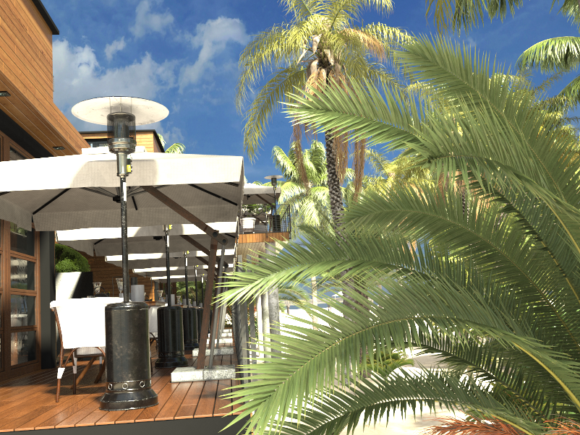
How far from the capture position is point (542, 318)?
165 inches

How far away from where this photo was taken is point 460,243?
467 centimetres

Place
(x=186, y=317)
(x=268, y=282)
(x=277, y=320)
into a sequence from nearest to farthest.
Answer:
(x=268, y=282) < (x=186, y=317) < (x=277, y=320)

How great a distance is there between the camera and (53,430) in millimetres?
3803

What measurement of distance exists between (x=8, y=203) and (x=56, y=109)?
6.14 ft

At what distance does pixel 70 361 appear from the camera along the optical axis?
9556 mm

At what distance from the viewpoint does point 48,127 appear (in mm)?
7842

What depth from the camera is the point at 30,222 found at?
7301mm

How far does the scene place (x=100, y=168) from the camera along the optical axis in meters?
5.14

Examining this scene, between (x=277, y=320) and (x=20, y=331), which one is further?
(x=277, y=320)

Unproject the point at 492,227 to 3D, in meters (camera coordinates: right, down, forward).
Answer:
(1.45, 0.08, 4.61)

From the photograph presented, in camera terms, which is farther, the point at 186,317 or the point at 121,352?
the point at 186,317

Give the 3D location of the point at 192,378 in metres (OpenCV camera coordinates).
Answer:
(-0.89, 1.47, 5.84)

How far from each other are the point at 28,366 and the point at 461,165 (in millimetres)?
7137

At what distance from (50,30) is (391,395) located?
26.3ft

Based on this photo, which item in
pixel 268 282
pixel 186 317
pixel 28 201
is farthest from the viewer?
pixel 186 317

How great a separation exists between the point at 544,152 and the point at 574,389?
62.9 inches

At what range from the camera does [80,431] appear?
12.5 ft

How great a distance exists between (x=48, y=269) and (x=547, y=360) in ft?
23.3

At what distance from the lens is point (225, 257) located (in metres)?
14.2

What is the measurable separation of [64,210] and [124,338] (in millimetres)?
3453

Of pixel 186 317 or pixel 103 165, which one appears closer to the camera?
pixel 103 165

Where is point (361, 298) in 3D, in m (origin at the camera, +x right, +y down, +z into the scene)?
(0.33, 0.38, 3.00)
